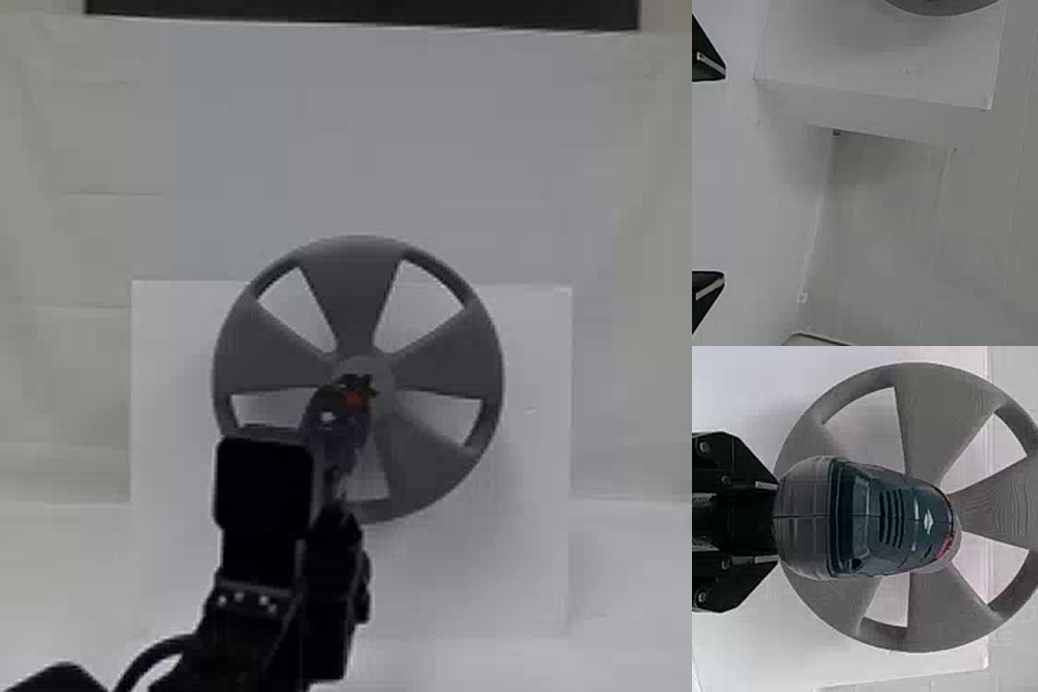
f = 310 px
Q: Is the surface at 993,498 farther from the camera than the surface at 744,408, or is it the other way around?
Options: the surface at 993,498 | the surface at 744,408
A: the surface at 744,408
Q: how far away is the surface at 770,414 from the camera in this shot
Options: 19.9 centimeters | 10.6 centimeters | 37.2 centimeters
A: 37.2 centimeters
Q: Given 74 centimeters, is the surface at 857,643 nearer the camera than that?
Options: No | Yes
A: Yes
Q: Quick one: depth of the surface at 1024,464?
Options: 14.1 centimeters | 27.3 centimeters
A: 27.3 centimeters
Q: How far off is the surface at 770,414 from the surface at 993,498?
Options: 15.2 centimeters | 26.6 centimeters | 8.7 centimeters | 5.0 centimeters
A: 26.6 centimeters
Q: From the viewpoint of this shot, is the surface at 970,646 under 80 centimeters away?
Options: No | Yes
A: Yes
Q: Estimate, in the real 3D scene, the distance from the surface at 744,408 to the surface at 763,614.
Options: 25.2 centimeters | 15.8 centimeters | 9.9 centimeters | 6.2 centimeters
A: 25.2 centimeters
